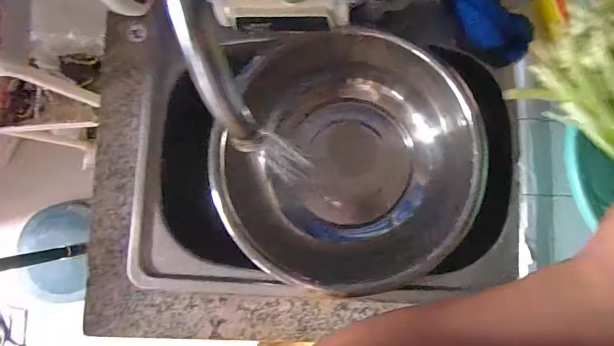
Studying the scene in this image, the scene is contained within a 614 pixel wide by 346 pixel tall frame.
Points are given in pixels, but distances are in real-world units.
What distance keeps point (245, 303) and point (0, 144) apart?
4.165ft

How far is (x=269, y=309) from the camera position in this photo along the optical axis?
0.51 metres

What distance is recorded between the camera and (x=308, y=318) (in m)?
0.51

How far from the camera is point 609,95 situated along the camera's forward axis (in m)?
0.23

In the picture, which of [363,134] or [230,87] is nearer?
[230,87]

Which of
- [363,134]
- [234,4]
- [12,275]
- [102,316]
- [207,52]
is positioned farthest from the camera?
[12,275]

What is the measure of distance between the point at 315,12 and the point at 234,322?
0.40 meters

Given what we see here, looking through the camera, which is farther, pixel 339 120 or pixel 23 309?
pixel 23 309

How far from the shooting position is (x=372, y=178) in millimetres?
641

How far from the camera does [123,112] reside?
55.4 cm

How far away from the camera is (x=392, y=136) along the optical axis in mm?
615

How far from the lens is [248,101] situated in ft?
1.83

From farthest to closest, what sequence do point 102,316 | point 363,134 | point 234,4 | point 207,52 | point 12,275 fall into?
point 12,275
point 363,134
point 102,316
point 234,4
point 207,52

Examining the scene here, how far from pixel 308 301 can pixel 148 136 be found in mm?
309

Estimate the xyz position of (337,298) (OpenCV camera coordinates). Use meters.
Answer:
(0.041, 0.163, 0.504)

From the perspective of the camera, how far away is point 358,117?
0.61 m

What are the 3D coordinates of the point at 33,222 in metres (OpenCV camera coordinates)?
(-0.898, 0.162, 1.353)

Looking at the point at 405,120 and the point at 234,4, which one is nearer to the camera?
the point at 234,4

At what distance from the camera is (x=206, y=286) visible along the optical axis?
52.7 cm

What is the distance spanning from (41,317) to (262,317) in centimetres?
118.9

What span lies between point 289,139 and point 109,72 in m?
0.27

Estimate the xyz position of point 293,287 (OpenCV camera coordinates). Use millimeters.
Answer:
(-16, 148, 506)

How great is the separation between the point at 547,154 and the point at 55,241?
1492 millimetres
